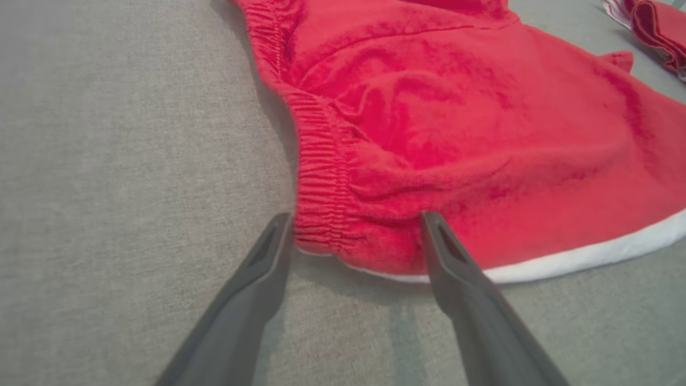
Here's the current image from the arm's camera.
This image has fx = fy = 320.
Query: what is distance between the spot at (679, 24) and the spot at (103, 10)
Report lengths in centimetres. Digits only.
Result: 50.1
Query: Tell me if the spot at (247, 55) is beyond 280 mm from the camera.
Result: no
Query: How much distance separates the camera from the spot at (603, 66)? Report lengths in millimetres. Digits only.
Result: 214
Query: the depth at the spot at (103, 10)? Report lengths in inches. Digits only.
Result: 7.5
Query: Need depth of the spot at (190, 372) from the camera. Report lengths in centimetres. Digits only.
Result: 5.8
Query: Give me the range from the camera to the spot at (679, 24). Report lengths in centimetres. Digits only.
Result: 28.6
